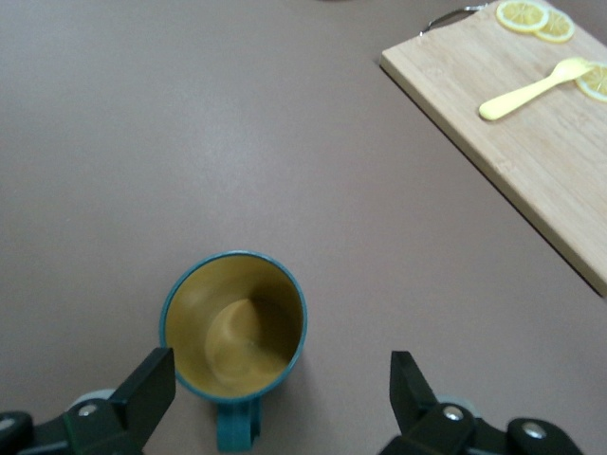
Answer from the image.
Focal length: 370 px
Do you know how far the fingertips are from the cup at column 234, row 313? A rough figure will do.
6in
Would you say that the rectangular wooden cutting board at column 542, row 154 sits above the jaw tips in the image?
yes
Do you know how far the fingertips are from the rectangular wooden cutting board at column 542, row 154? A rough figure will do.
13in
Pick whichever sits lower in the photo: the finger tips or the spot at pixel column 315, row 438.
the spot at pixel column 315, row 438
